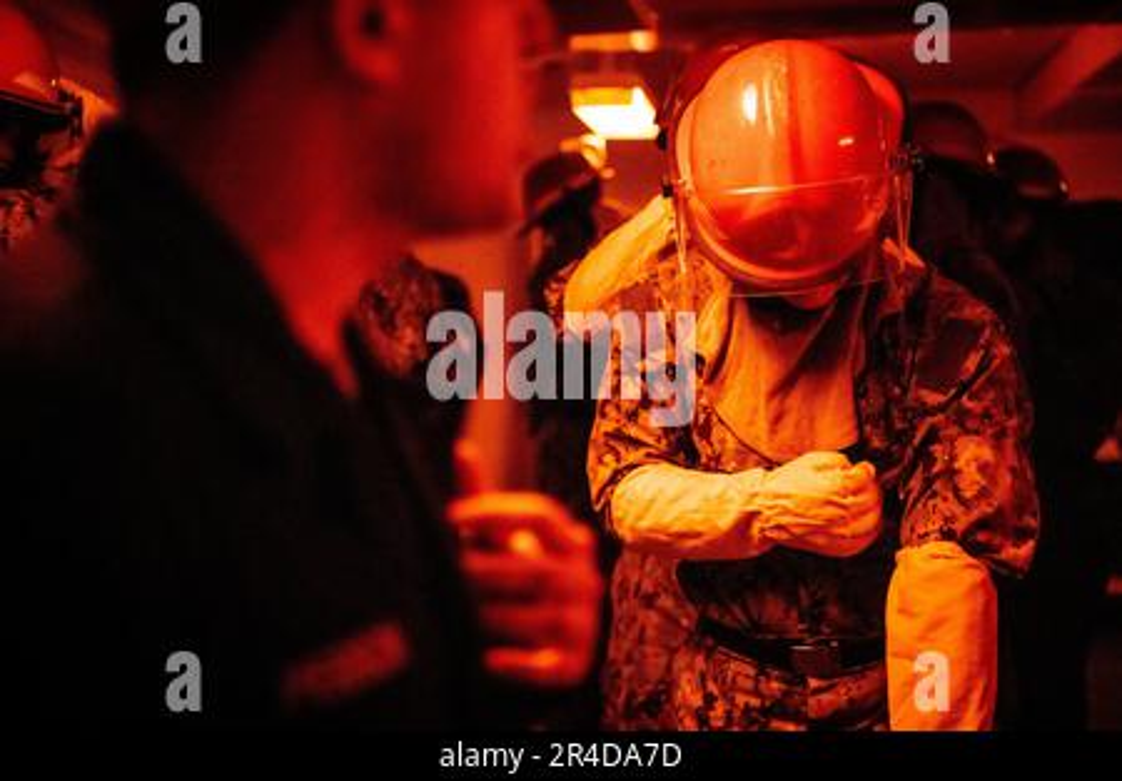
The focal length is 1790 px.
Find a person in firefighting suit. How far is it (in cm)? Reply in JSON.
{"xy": [801, 425], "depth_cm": 208.6}
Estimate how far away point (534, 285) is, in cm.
217.6
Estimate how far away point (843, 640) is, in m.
2.102
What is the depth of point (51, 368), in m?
1.390
